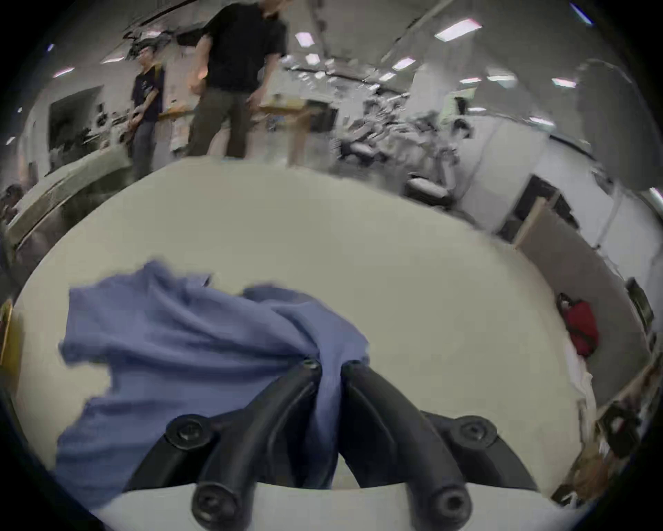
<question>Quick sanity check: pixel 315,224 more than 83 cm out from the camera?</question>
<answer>No</answer>
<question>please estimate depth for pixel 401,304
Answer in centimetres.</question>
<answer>Around 31.0 cm</answer>
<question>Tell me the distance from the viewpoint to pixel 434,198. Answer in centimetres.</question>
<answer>Around 203.3 cm</answer>
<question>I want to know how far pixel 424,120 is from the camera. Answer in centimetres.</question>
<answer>Around 152.4 cm</answer>
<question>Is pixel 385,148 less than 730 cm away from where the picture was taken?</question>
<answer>Yes</answer>
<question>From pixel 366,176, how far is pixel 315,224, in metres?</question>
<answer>Around 2.778 m</answer>
